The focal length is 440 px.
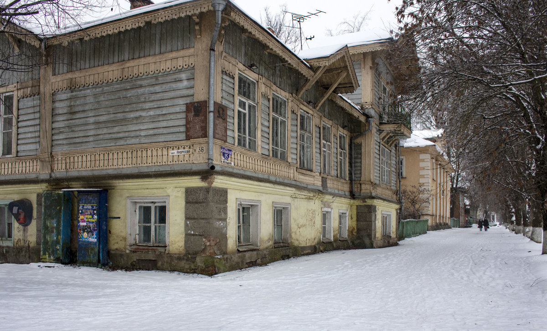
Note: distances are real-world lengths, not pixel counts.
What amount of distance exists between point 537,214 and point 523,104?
11264 mm

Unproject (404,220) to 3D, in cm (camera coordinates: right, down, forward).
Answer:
(882, 369, 2992)

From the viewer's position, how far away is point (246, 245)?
11.5 m

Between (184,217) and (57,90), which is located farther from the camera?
(57,90)

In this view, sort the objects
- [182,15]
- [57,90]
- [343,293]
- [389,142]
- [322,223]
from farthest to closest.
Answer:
[389,142], [322,223], [57,90], [182,15], [343,293]

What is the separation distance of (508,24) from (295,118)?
6.99m

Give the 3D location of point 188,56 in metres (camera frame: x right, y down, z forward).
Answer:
(-2.00, -2.55, 10.43)

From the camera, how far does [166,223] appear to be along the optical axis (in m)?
10.4

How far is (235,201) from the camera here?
427 inches

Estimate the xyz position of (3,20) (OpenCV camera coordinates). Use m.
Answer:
(-5.28, -2.83, 8.66)

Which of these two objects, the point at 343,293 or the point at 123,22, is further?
the point at 123,22

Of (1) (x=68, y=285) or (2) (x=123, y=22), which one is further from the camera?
(2) (x=123, y=22)

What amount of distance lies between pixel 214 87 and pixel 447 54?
5.27 metres

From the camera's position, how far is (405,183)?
126 feet

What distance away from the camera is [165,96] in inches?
419

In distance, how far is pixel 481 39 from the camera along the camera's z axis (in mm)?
9984

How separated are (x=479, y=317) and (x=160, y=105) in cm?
802

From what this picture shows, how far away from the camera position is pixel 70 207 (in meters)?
11.5

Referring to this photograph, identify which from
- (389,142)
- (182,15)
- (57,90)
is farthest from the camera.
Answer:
(389,142)

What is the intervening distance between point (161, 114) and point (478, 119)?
864cm

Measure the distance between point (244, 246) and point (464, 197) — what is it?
197ft

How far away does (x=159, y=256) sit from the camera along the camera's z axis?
10.3 metres

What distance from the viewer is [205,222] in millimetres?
9844
